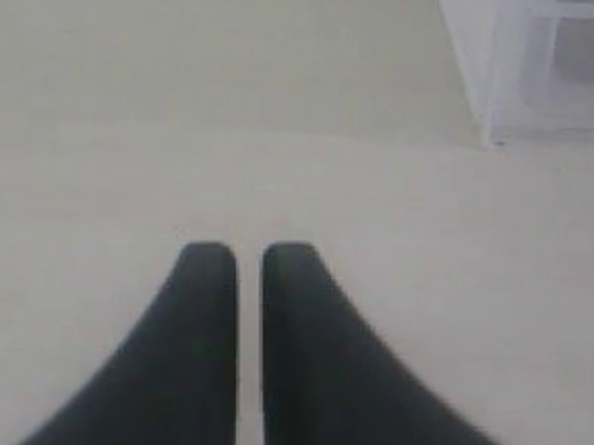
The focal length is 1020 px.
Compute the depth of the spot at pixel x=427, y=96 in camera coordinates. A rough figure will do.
Roughly 20 inches
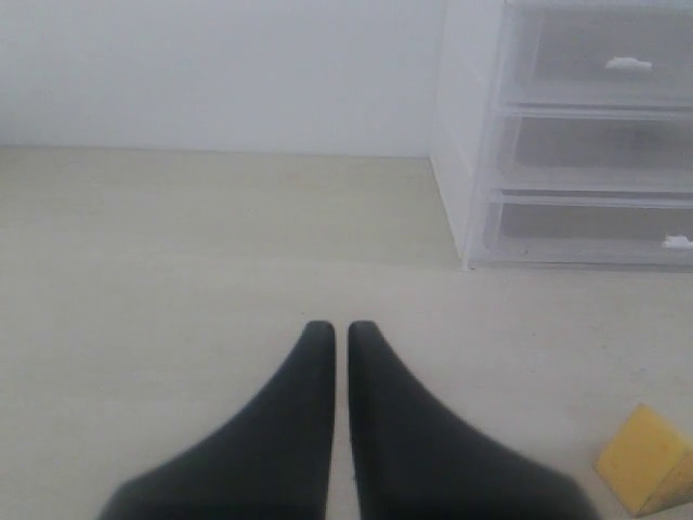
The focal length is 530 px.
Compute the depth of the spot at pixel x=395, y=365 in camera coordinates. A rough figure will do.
Roughly 4 inches
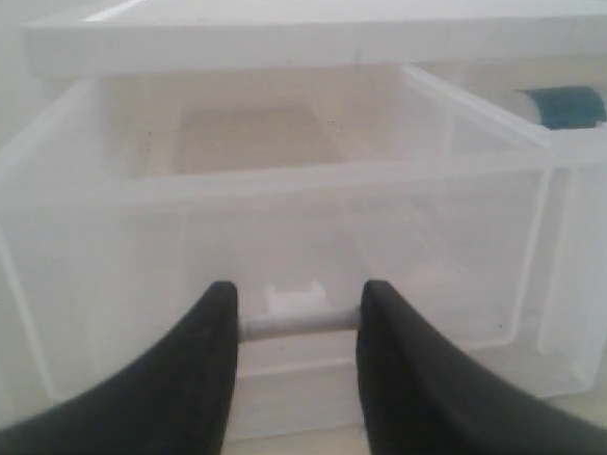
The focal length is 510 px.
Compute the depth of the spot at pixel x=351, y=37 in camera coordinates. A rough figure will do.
Roughly 8 inches
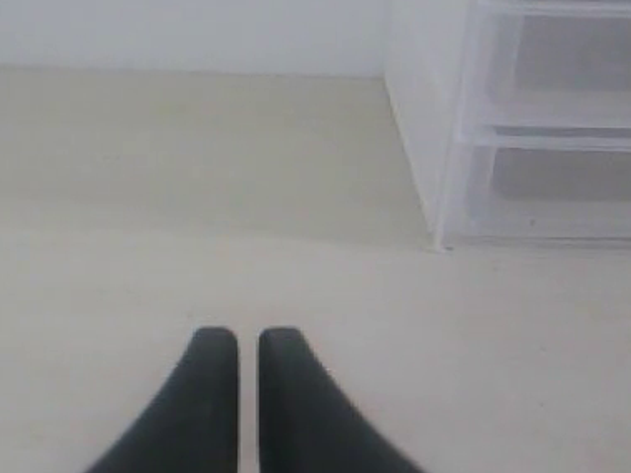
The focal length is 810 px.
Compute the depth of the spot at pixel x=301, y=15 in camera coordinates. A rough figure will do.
Roughly 25 inches
